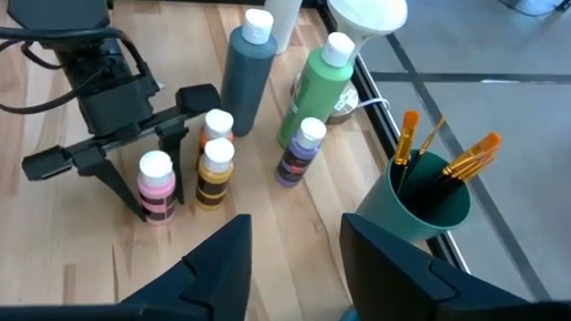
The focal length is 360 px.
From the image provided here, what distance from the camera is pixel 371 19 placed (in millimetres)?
396

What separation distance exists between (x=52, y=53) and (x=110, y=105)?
260 mm

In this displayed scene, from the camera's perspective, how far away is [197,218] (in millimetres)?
390

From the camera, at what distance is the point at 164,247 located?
36.4 centimetres

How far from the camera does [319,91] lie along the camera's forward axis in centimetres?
38.4

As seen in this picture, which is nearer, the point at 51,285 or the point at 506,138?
the point at 51,285

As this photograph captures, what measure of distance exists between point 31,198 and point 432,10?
270.3 cm

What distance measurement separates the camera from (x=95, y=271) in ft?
1.093

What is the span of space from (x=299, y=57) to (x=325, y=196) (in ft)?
0.825

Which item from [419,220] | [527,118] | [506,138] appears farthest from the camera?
[527,118]

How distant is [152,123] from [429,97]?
1.887 meters

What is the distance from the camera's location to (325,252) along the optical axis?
40.9cm

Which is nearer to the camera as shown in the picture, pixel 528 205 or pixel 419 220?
pixel 419 220

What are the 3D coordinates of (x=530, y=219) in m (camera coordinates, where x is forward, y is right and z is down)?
(1.684, 1.122, 0.273)

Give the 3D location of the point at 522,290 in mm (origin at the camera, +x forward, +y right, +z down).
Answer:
(1461, 949, 523)

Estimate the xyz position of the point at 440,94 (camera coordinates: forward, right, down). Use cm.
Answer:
(201.2, 84.4, -35.9)

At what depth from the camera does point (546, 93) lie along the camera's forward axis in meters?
2.294

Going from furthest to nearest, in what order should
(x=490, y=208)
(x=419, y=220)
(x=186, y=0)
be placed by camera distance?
(x=490, y=208) → (x=186, y=0) → (x=419, y=220)

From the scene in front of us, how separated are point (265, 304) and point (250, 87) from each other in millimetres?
228

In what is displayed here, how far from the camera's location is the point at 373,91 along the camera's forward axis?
0.559 m

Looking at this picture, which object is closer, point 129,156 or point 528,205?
point 129,156

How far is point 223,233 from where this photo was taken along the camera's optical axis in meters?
0.089

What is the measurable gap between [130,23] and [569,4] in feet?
12.281
